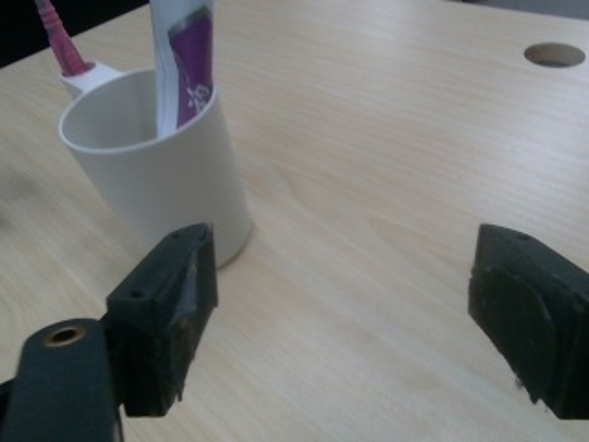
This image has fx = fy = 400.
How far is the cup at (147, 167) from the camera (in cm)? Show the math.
Real size: about 6.7 cm
Opposite edges: (93, 182), (230, 145)
Size in pixels = sqrt((230 - 93)^2 + (182 - 145)^2) = 142 px
Distance from the camera = focal length * real size / size in pixels = 400 * 6.7 / 142 = 18.9 cm
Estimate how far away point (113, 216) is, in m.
0.286
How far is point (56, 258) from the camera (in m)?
0.264
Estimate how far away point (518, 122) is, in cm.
30.1
